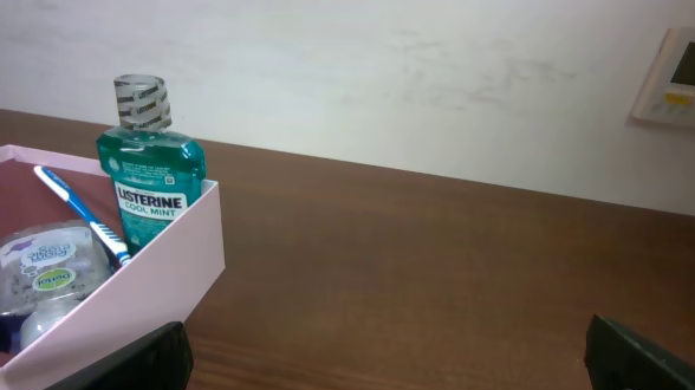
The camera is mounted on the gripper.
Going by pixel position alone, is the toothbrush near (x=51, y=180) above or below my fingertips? Above
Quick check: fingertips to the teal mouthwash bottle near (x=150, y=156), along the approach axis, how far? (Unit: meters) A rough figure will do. ~0.19 meters
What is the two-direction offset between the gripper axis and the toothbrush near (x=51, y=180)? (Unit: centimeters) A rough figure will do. 28 centimeters left, then 5 centimeters down
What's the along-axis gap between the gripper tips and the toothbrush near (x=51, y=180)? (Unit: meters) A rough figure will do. ~0.23 meters
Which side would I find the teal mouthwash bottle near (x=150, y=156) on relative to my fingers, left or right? Left
